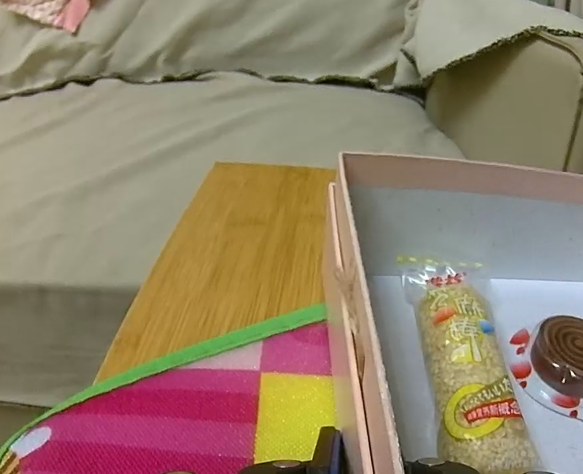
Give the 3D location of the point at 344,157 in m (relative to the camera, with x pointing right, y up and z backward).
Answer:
(0.022, 0.034, -0.209)

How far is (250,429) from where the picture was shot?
0.17m

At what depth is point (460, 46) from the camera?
1.886 ft

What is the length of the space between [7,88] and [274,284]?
0.96 meters

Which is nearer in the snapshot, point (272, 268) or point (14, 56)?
point (272, 268)

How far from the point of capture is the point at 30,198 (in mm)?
505

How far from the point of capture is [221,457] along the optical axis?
0.513 ft

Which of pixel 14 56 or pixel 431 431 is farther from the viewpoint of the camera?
pixel 14 56

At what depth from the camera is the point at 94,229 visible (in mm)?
462

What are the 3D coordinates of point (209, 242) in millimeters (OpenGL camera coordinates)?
(-49, -3, -297)

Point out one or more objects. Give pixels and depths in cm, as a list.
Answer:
- rice-puff bar (468, 375): 16.4 cm
- beige sofa (86, 147): 59.6 cm
- wooden table (233, 260): 28.0 cm
- chocolate swirl lollipop (575, 357): 17.7 cm

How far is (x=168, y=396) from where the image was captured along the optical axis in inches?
7.15

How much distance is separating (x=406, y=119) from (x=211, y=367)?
618mm

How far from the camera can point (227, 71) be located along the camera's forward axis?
0.91 metres

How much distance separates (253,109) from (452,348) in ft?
1.92

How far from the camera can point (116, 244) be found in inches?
17.54

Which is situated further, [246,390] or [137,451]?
[246,390]

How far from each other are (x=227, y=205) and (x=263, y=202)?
2.5 centimetres
